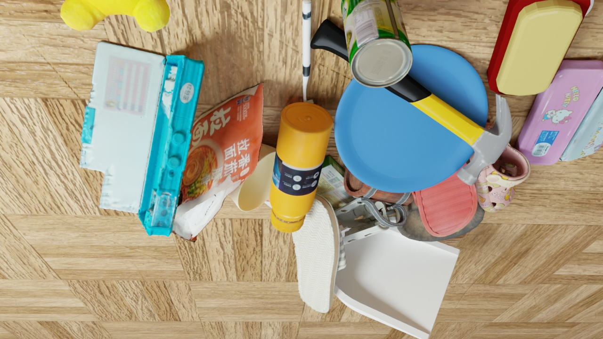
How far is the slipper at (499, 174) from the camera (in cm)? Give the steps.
Edges: (519, 151), (481, 207)
True size across the line of sight ~ 11.3 cm
Apparent size = sqrt((519 - 481)**2 + (207 - 151)**2) = 68 px
Focal length ~ 430 px
Distance = focal length * true size / apparent size = 430 * 11.3 / 68 = 71.5 cm
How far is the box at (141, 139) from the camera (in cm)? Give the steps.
Edges: (181, 55), (149, 234)
True size across the line of sight ~ 24.4 cm
Apparent size = sqrt((181 - 149)**2 + (234 - 55)**2) = 182 px
Distance = focal length * true size / apparent size = 430 * 24.4 / 182 = 57.6 cm
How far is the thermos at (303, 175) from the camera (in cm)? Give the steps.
Edges: (309, 103), (289, 233)
True size across the line of sight ~ 21.2 cm
Apparent size = sqrt((309 - 289)**2 + (233 - 103)**2) = 132 px
Distance = focal length * true size / apparent size = 430 * 21.2 / 132 = 69.1 cm
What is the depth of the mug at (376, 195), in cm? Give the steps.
Edges: (343, 176), (412, 201)
True size across the line of sight ~ 12.8 cm
Apparent size = sqrt((412 - 343)**2 + (201 - 176)**2) = 73 px
Distance = focal length * true size / apparent size = 430 * 12.8 / 73 = 75.4 cm
